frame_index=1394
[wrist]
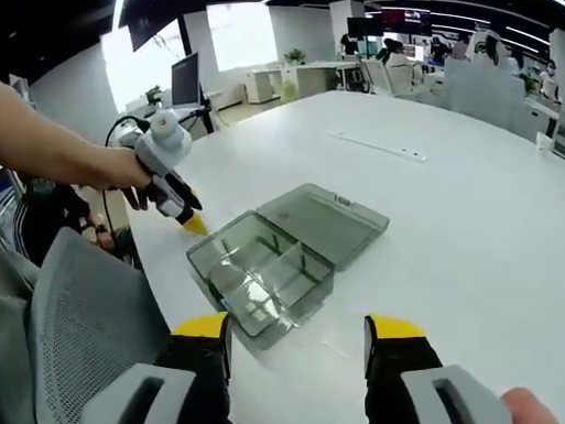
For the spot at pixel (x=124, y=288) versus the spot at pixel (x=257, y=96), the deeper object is the spot at pixel (x=257, y=96).
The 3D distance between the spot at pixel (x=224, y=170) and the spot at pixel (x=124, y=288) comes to 38.2 cm.
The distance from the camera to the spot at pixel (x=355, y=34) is 304.2 cm.
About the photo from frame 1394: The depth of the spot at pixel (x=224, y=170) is 57.4 cm.
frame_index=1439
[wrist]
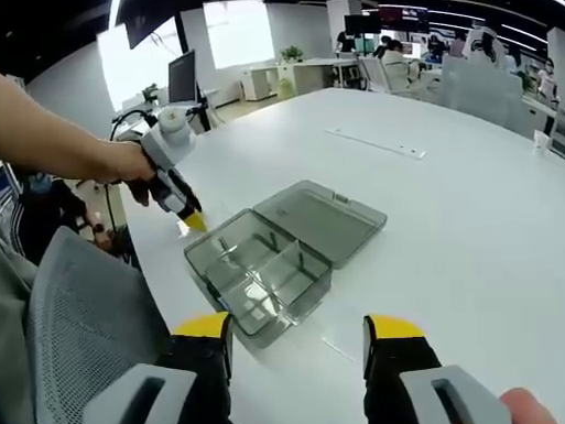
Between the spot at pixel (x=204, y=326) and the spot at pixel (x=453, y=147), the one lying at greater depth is the spot at pixel (x=453, y=147).
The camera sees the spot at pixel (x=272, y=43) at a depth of 439.7 cm.
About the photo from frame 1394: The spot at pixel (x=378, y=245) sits 30.6 cm from the camera.
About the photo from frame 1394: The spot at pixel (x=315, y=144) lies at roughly 61.1 cm from the camera.
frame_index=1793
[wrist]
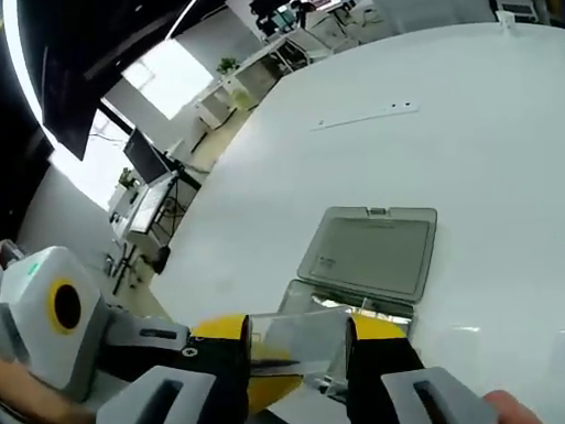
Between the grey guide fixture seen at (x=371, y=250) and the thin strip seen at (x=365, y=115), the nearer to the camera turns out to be the grey guide fixture.
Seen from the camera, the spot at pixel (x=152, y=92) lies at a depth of 383.5 cm.
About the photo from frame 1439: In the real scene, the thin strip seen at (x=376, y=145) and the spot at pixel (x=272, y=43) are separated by 543.3 cm, point to point.
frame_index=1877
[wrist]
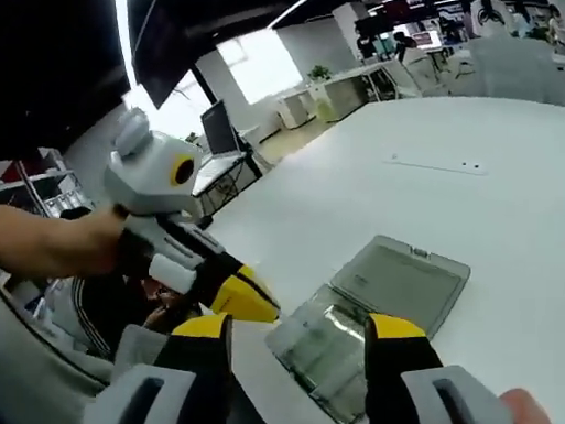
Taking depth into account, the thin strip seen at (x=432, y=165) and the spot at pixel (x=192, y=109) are 441.4 cm apart.
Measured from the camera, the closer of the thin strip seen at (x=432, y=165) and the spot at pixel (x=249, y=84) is the thin strip seen at (x=432, y=165).
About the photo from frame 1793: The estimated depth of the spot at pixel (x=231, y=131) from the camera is 387.7 cm.
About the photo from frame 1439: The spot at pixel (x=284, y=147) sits 60.4 cm from the camera.
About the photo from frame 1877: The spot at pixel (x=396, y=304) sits 25.1 cm from the camera.
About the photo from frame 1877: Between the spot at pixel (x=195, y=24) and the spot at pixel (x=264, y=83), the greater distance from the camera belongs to the spot at pixel (x=264, y=83).
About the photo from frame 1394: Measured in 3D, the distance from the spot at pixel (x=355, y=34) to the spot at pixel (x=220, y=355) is 453.3 cm.
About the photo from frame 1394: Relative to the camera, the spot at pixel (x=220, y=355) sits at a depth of 6.7 cm.
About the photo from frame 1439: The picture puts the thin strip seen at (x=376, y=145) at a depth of 53.9 cm.
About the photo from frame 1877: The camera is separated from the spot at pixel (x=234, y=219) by 72.9 cm.
